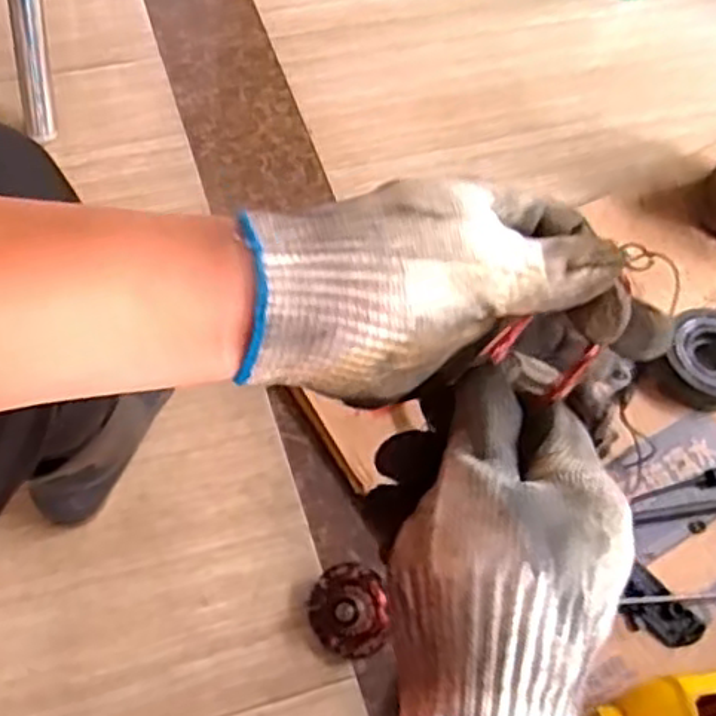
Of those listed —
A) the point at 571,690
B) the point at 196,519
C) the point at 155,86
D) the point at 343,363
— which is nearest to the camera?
the point at 571,690

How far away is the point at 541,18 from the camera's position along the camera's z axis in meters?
1.30

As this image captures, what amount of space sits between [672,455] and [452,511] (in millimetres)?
687

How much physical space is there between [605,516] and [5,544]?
2.106 feet

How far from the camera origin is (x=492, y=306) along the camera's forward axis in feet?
0.97

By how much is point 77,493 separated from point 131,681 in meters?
0.16

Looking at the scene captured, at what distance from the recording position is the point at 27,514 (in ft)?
2.57

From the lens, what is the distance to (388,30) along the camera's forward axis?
125.0 cm

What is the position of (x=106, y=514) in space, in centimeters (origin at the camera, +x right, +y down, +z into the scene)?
(-24.1, 14.9, 80.7)

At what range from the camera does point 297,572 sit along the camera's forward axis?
806 millimetres

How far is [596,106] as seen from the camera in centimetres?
121.0

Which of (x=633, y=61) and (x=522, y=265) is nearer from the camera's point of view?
(x=522, y=265)

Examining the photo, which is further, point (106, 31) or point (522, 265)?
point (106, 31)

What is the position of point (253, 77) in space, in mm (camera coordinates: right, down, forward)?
(-141, -375, 1119)

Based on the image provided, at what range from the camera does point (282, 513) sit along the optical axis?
83.4cm

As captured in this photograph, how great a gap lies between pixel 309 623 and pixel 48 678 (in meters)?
0.23

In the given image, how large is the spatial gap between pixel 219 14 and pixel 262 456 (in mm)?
679

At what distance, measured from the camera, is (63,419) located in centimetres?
53.1

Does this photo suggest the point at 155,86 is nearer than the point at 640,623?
No

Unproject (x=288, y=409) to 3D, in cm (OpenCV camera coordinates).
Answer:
(-7.4, 5.2, 89.1)

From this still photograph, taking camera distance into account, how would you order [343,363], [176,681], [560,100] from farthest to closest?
[560,100] → [176,681] → [343,363]

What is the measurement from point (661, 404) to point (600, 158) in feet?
1.21

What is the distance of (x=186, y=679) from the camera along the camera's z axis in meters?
0.74
